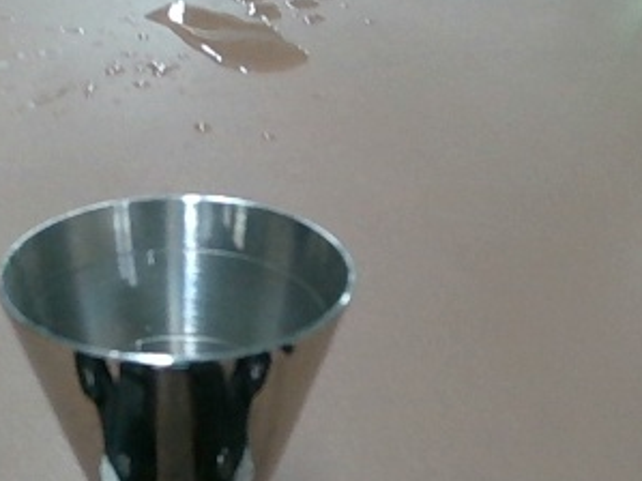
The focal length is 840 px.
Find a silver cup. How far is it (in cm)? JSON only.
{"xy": [174, 318], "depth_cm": 13.5}
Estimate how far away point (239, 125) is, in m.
0.455
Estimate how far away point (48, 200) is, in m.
0.390
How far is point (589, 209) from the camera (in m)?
0.390
